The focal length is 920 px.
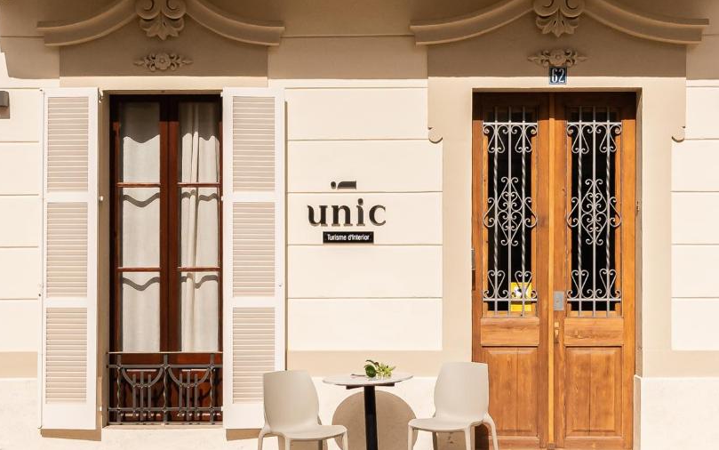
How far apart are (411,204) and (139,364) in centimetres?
216

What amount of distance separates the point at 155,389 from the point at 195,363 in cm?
33

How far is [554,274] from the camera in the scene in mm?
6340

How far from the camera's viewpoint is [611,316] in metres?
6.36

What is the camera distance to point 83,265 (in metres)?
6.09

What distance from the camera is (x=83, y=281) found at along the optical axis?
6095 millimetres

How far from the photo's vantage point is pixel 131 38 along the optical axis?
20.5 feet

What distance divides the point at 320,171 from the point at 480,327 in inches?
60.7

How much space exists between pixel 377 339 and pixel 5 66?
10.3 ft

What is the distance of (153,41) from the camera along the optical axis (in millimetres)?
6236

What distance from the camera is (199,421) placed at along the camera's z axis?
20.6 feet

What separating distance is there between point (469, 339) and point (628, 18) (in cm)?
241

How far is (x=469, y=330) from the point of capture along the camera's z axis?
6186 mm

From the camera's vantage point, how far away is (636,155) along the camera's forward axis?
250 inches

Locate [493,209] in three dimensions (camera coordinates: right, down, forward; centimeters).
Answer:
(93, -11, 638)

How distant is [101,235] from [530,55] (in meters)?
3.15

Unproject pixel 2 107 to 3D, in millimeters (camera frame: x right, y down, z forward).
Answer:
(-2418, -797, 6225)

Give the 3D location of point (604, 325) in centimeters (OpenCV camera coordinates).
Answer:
(170, 70, 634)
